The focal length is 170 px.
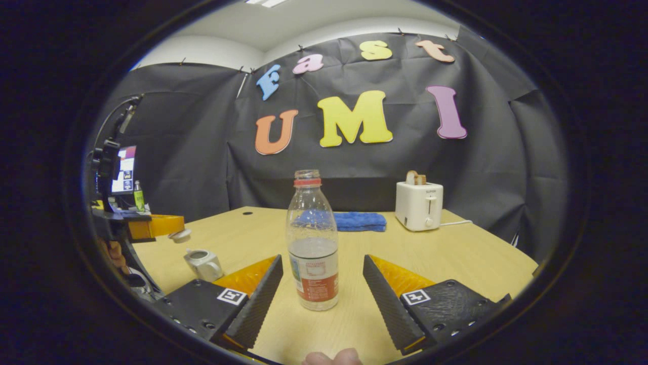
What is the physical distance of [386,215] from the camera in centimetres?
65.9

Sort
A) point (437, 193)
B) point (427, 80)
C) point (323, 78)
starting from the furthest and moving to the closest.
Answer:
point (323, 78)
point (427, 80)
point (437, 193)

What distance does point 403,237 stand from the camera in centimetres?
41.9

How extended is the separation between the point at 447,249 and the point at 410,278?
0.34m

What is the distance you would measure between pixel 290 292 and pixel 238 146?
116.6cm

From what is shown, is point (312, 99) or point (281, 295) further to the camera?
point (312, 99)

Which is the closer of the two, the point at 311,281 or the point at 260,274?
the point at 260,274

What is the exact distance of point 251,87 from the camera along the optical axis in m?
1.14

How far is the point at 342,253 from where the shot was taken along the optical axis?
0.37 metres

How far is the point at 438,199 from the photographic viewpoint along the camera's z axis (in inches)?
15.96

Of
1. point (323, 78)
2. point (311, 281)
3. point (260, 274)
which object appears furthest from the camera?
point (323, 78)

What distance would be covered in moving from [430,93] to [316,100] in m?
0.63

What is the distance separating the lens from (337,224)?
54.6 centimetres

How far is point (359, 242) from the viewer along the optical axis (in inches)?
16.71

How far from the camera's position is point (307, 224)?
16.4cm

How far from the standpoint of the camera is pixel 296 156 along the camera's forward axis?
33.87 inches

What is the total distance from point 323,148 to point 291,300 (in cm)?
73.8

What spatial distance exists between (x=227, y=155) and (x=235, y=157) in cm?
11.8

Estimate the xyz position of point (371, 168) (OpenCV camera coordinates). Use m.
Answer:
(0.207, -0.094, 0.694)

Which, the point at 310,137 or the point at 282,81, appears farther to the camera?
the point at 282,81

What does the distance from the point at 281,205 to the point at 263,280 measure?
85.9 cm

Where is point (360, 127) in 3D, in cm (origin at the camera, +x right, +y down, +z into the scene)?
(17.0, -32.1, 71.5)

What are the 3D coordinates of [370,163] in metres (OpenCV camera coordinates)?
(0.204, -0.118, 0.696)
